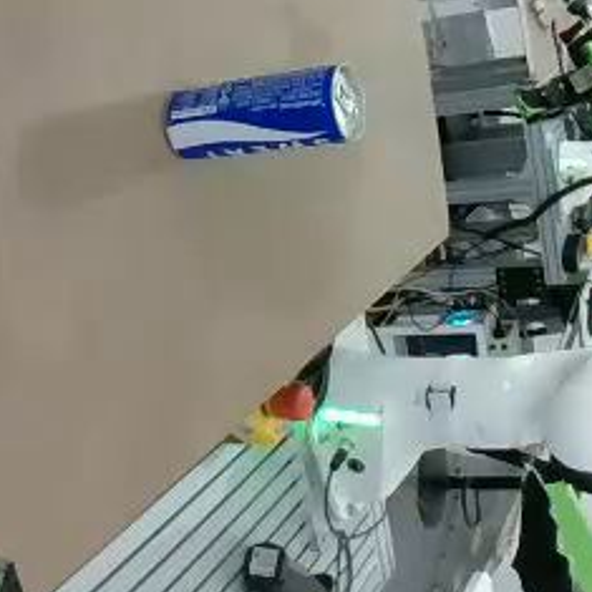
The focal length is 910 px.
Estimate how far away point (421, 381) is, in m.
1.056
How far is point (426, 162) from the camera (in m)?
1.102
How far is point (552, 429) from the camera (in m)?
0.958
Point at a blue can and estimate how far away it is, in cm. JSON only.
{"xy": [293, 109], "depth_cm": 58.5}
